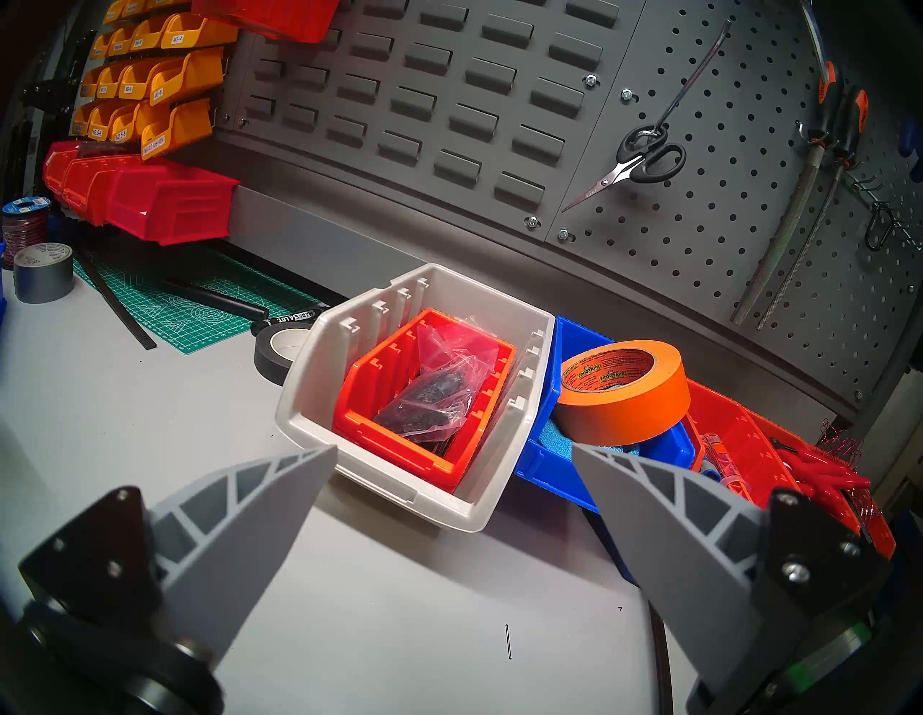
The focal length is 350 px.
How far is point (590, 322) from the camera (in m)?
0.401
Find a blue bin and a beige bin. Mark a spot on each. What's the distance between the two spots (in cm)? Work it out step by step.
Blue bin: at (549, 465), depth ≈ 22.7 cm
Beige bin: at (398, 479), depth ≈ 20.9 cm
Offset across the image ≈ 9.7 cm
Depth offset = 22.7 − 20.9 = 1.8 cm
Straight-line distance = √(offset across the image² + depth offset²) = √(9.7² + 1.8²) = 9.9 cm
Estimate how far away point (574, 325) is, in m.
0.365
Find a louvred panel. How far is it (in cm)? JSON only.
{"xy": [449, 101], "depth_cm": 35.0}
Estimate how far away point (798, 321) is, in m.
0.319
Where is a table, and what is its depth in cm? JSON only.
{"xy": [349, 599], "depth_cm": 21.2}
